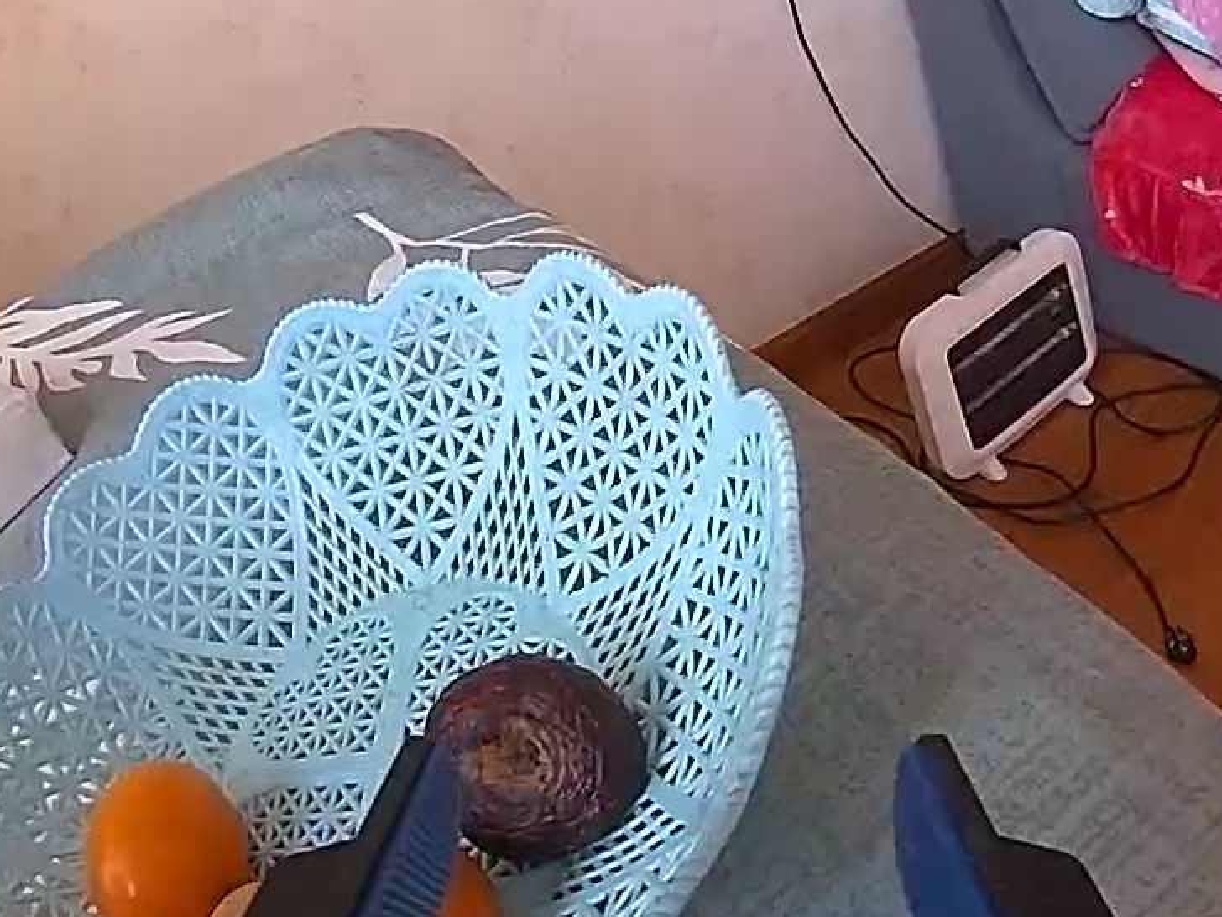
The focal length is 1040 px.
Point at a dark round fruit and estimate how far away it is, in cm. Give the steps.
Position in the image: (553, 763)
Endpoints: (505, 657), (577, 849)
Size in pixels = √((577 − 505)² + (849 − 657)²) = 205 px
Actual size ≈ 3.7 cm
Distance from the camera = focal length × actual size ÷ size in pixels = 1040 × 3.7 ÷ 205 = 18.8 cm
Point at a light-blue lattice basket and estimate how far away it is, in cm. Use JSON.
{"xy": [449, 474], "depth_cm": 25.7}
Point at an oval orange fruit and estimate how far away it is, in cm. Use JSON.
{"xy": [160, 845], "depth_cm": 18.4}
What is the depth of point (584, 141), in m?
1.25
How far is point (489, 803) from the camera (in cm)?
17.9
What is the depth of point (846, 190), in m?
1.48
